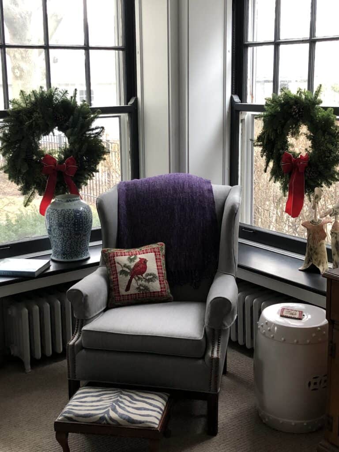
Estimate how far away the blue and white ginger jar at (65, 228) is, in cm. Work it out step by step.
Edge pixels: (68, 194), (68, 262)
Real size ≈ 37.2 cm
Size in pixels = 262 - 194 = 68 px
Focal length ≈ 550 px
Distance from the camera = focal length × real size / size in pixels = 550 × 37.2 / 68 = 300.9 cm
